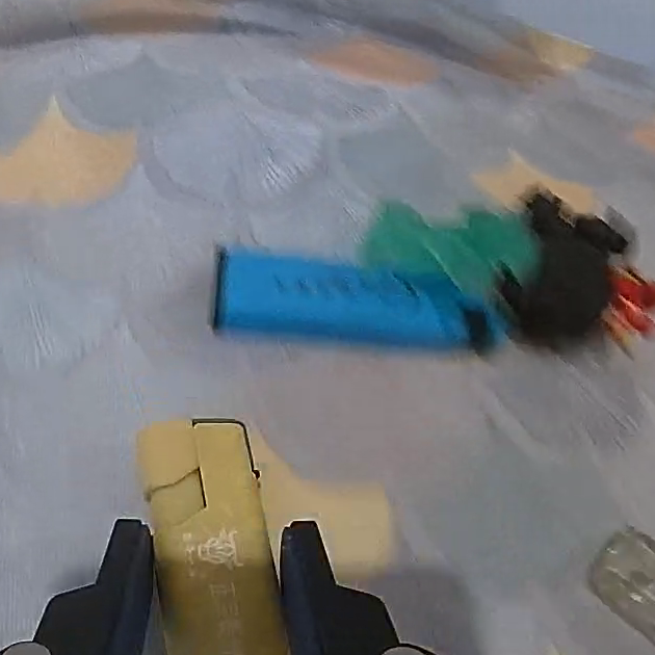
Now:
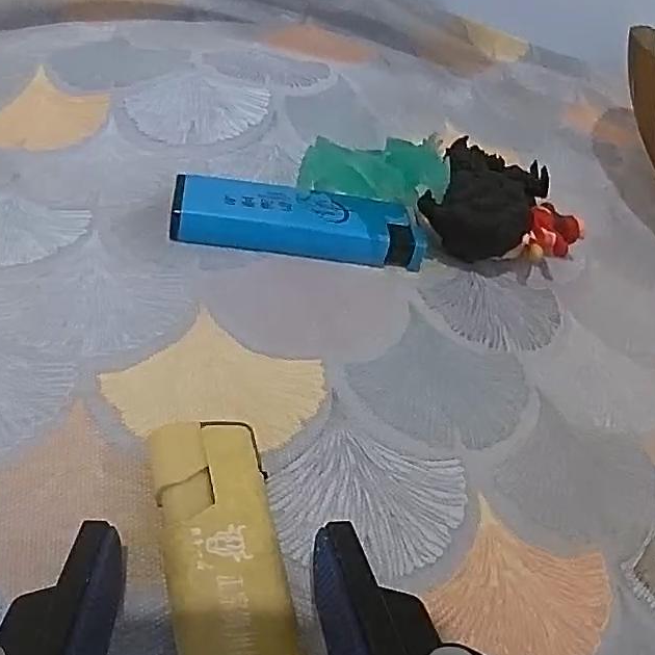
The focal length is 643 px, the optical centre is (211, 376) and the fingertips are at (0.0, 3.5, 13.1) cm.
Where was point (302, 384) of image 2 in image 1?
[365, 517]
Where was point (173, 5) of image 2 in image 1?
[205, 17]
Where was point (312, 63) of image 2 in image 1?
[366, 88]
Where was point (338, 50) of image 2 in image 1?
[394, 69]
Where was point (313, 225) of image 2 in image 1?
[379, 316]
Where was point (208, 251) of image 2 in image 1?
[256, 342]
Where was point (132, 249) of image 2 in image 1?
[169, 343]
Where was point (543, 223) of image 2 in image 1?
[624, 292]
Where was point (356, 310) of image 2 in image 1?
[425, 419]
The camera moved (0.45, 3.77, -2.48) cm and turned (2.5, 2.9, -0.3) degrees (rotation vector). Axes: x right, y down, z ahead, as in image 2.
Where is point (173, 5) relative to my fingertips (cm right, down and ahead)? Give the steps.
Same point in image 1: (205, 17)
Lens distortion: too large to triangulate
Estimated depth ≈ 26.9 cm
Right of the camera ≈ -1.8 cm
Down from the camera ≈ -17.6 cm
Offset = (right, down, depth) − fingertips = (-1.8, -17.6, 26.9) − (0.0, 3.5, 13.1) = (-1.8, -21.1, 13.8) cm
If I closed now, would that point be between the fingertips? no
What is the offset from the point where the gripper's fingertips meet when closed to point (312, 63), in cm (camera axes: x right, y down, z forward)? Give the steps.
Same point in image 1: (366, 88)
Lens distortion: too large to triangulate
Estimated depth ≈ 26.0 cm
Right of the camera ≈ 4.5 cm
Down from the camera ≈ -13.9 cm
Offset = (right, down, depth) − fingertips = (4.5, -13.9, 26.0) − (0.0, 3.5, 13.1) = (4.5, -17.4, 12.9) cm
If I closed now, would that point be between the fingertips? no
